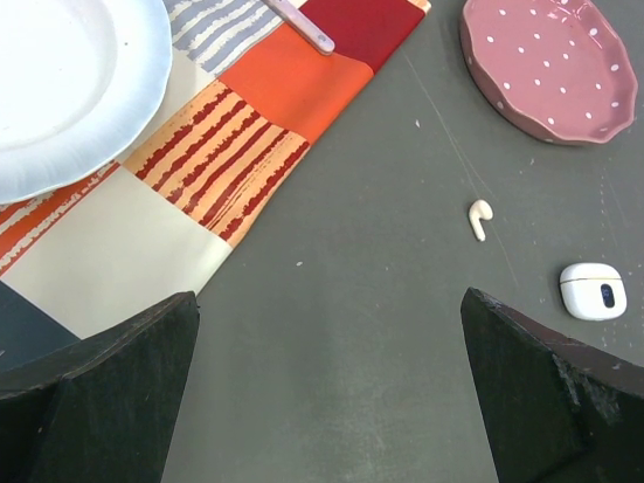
- the point at column 635, row 186 compared to the point at column 234, row 345, nearer: the point at column 234, row 345
- the point at column 421, row 179 compared to the point at column 133, row 470, nearer: the point at column 133, row 470
- measured distance the point at column 234, row 345 to the point at column 588, row 193: 34.0 cm
- nearest pick (the point at column 588, row 193, the point at column 285, row 365): the point at column 285, row 365
